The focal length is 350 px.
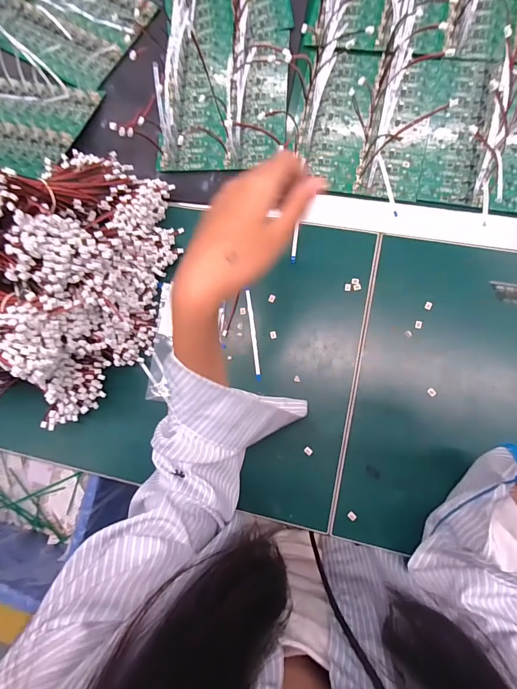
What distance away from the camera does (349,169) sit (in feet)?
1.441

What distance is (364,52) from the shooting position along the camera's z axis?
461mm

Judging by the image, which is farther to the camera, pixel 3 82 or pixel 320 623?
pixel 3 82

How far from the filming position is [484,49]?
1.429 feet

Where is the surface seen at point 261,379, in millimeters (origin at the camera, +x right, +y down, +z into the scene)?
(3, 41, 413)

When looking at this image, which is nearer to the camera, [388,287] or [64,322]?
[64,322]

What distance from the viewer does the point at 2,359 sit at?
313mm

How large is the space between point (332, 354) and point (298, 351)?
0.129 ft

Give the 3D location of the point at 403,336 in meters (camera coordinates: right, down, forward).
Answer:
(0.164, -0.009, 0.400)

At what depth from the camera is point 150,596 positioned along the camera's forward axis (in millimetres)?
203

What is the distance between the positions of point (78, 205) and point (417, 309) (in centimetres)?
40.2

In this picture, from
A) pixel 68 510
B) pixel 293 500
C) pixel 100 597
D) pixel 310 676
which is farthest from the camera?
pixel 68 510

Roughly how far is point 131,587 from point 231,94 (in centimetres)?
51.7

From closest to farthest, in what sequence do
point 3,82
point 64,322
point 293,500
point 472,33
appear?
point 64,322 → point 293,500 → point 472,33 → point 3,82

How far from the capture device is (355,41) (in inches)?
18.33

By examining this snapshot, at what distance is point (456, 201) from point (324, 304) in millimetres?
194

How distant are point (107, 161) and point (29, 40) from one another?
30.6 centimetres

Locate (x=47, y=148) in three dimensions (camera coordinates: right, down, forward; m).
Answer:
(-0.273, -0.254, 0.458)

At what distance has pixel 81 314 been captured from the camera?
0.369m

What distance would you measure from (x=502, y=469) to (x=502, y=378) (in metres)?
0.133

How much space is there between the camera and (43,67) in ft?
1.518

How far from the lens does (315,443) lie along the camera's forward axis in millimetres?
397

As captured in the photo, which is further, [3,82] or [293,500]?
[3,82]
